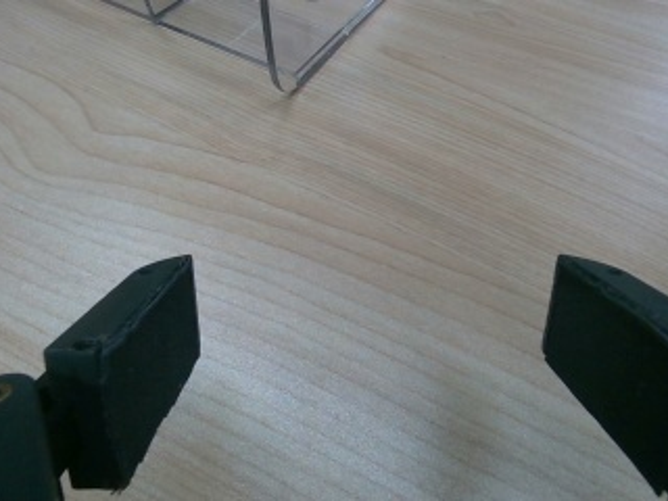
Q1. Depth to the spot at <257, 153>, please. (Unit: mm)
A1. 168 mm

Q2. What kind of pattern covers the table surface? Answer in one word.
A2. Woodgrain

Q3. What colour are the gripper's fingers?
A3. Black or very dark

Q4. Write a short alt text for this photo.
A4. Open gripper above a tabletop

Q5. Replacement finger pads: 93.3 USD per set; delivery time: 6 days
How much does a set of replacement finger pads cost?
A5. 93.3 USD

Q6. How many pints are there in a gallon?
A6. There are 8 pints in a gallon.

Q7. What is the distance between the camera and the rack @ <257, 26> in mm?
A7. 211 mm

